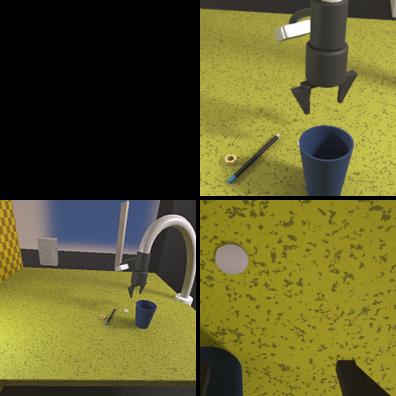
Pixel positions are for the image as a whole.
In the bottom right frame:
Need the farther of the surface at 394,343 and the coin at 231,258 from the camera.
surface at 394,343

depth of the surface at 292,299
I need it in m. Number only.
0.210

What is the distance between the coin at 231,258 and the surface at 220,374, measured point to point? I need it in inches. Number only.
3.6

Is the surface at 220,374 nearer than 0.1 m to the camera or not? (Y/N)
N.

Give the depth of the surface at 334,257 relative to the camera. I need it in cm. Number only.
19.4

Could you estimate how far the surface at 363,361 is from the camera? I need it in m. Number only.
0.254

